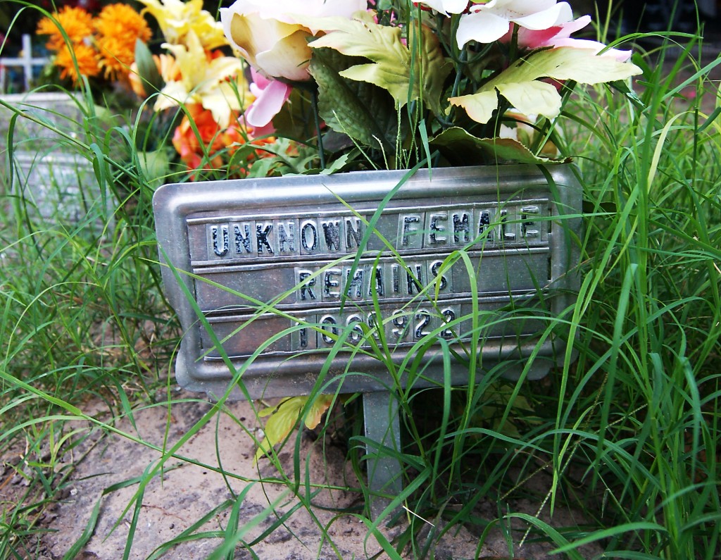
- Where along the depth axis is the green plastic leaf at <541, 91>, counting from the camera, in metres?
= 0.404
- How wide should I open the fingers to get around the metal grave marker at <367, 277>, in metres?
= 0.173
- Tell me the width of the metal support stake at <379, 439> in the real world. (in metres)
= 0.015
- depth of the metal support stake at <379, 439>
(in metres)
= 0.453
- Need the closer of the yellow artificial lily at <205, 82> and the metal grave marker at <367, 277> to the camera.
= metal grave marker
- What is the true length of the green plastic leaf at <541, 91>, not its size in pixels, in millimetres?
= 76
